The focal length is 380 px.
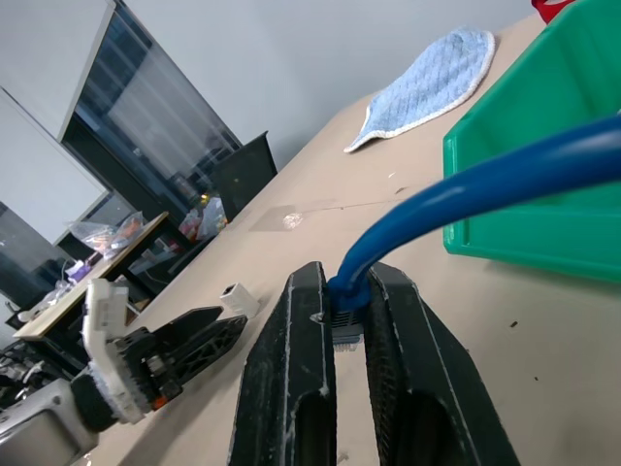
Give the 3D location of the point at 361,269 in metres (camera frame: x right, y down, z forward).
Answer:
(0.010, 0.007, 0.071)

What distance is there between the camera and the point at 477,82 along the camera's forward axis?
42.0 cm

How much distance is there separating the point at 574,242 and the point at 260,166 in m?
0.954

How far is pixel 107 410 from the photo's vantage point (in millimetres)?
291

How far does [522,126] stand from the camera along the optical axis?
0.661ft

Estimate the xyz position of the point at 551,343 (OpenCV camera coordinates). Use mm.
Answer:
(101, 45, 155)

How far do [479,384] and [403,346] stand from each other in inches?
0.52

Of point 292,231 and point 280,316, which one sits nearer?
point 280,316

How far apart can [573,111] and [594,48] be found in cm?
3.9

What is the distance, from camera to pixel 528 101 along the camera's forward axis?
0.667ft

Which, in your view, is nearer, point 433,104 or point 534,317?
point 534,317

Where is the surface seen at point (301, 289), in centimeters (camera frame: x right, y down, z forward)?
(-0.1, 1.1, 7.7)

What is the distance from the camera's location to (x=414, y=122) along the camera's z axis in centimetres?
47.4

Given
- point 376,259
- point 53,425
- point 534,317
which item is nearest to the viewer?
point 376,259

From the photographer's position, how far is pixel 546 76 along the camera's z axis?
0.207 metres

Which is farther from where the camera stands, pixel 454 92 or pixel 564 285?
pixel 454 92

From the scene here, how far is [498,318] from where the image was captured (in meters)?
0.180

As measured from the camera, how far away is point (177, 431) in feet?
0.967

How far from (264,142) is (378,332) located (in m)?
0.991

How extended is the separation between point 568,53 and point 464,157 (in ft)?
0.322

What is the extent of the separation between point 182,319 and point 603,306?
11.64 inches

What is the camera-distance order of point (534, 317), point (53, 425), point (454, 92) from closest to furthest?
point (534, 317), point (53, 425), point (454, 92)

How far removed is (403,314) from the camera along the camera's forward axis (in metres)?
0.070
